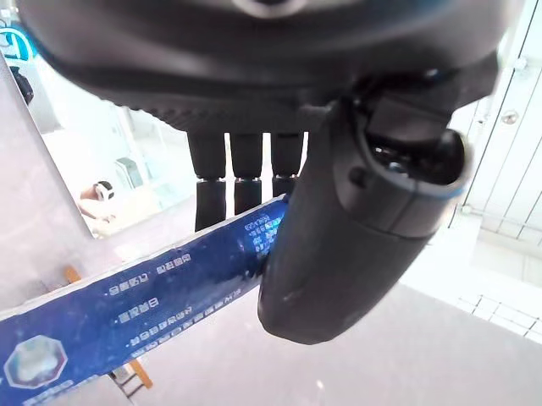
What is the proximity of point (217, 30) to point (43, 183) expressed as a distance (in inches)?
22.75

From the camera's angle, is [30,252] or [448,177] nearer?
[448,177]

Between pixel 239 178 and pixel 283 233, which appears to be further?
pixel 239 178

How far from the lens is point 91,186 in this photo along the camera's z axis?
525 mm

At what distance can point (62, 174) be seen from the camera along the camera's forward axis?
476 mm

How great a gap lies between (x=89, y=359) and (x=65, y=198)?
540 millimetres

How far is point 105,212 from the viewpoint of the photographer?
0.565 m

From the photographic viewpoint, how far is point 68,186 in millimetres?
489

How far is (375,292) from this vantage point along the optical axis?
0.067 meters

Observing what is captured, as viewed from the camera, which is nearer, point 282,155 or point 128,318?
point 128,318

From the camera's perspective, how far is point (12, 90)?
0.391m

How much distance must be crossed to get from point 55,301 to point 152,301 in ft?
0.088

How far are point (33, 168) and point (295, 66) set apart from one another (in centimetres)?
57.6

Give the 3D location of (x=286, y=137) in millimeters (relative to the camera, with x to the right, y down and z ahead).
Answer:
(8, -38, 128)

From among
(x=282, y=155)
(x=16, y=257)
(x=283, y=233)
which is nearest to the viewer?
(x=283, y=233)

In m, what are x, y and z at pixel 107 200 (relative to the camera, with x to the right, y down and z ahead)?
(-0.360, -0.029, 0.563)

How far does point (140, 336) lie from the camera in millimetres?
85

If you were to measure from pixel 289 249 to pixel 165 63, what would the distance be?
5.1 centimetres

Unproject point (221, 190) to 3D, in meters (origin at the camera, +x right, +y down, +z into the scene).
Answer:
(-0.027, -0.012, 0.137)

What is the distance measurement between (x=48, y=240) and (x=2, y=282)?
0.094 meters

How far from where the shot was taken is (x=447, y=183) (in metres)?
0.050

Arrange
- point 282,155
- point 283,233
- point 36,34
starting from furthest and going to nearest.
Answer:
point 282,155, point 283,233, point 36,34

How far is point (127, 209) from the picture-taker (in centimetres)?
60.9
